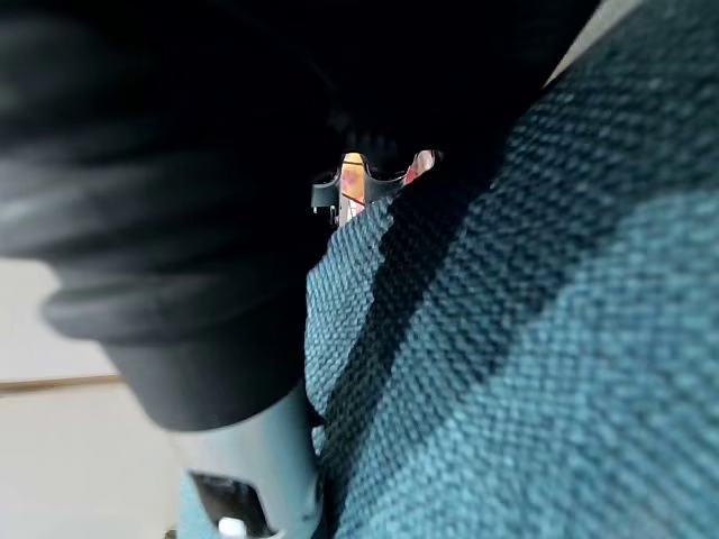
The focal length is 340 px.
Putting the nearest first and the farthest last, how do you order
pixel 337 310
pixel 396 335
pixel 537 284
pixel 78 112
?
1. pixel 78 112
2. pixel 537 284
3. pixel 396 335
4. pixel 337 310

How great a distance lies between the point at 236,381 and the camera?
0.211 ft

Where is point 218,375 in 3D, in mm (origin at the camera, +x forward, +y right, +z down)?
(63, -24, 17)

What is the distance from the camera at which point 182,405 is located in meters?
0.064

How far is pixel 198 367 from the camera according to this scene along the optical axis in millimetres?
61

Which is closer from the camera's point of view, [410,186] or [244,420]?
[244,420]

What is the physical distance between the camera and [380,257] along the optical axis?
0.346 feet

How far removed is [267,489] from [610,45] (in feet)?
0.360

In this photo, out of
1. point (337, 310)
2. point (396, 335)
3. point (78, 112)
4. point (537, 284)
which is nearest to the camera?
point (78, 112)

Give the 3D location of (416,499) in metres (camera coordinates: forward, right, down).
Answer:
(0.074, 0.014, 0.047)

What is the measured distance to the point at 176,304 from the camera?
55mm

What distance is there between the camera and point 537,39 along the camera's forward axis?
61 millimetres

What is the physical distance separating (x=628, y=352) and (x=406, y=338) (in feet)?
0.154

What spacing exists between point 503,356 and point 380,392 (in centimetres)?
3.5

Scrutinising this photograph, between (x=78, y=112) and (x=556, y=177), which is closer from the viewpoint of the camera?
(x=78, y=112)

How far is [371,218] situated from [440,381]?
0.063 meters

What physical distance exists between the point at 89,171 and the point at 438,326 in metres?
0.069

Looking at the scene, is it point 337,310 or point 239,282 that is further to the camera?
point 337,310

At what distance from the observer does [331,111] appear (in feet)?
0.207

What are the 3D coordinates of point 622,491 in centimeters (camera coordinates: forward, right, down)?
(4.3, 3.4, 2.6)

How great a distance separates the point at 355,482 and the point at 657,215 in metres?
0.084

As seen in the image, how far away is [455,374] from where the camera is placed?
7.2 centimetres

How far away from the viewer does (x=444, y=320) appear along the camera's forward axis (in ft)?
0.258
